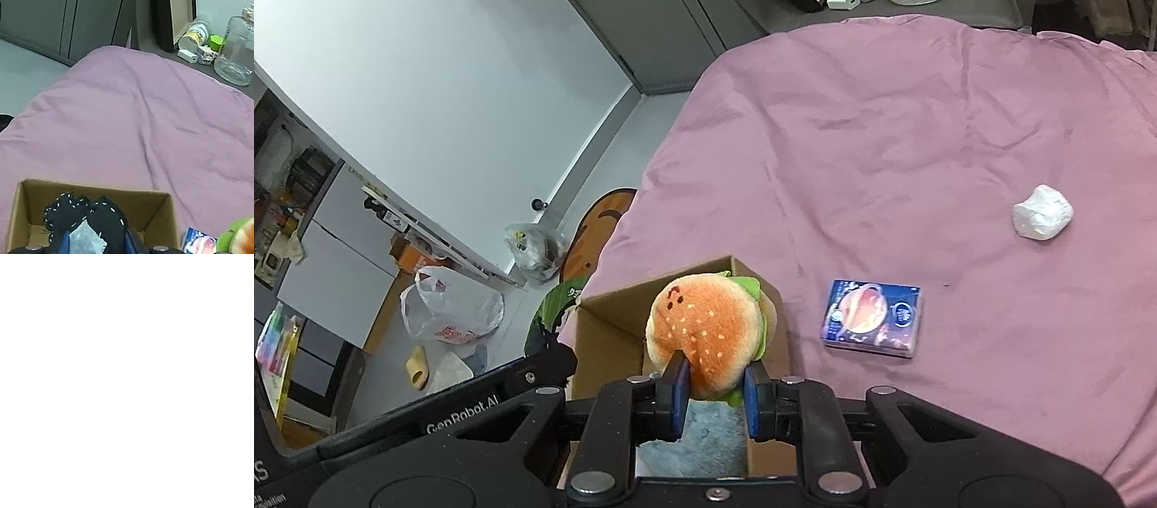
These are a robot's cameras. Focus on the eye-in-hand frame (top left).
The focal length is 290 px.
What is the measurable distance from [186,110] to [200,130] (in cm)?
5.1

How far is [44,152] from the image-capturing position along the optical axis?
40.3 cm

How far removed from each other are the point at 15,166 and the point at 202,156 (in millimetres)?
295

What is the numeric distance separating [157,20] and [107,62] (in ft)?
0.888

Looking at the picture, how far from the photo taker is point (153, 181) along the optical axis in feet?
1.326

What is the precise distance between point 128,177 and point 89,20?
1.031 m

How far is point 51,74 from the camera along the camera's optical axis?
1.348 m

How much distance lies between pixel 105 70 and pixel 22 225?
38.0 centimetres

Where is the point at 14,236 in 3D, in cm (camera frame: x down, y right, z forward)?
(9.5, -9.8, 22.6)

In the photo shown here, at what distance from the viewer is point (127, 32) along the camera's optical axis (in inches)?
48.08

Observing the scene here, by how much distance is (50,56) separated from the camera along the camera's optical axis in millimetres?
1442

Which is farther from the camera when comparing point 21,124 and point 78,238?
point 21,124

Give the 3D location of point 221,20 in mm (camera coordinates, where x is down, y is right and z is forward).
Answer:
(-416, 365, 1022)

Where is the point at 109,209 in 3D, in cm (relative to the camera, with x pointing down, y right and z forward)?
(4.4, -0.9, 14.9)

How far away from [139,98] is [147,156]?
13.0cm

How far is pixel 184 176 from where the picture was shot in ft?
1.404

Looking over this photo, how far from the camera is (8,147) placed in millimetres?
390

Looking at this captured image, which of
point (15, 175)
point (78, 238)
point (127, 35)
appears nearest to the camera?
point (78, 238)

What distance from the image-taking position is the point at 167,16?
752mm

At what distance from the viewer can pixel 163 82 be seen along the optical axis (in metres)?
0.582

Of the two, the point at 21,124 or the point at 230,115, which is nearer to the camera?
the point at 21,124

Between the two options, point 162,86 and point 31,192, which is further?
point 162,86

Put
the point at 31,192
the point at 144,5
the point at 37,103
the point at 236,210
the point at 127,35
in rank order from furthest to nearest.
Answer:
the point at 127,35
the point at 144,5
the point at 37,103
the point at 236,210
the point at 31,192
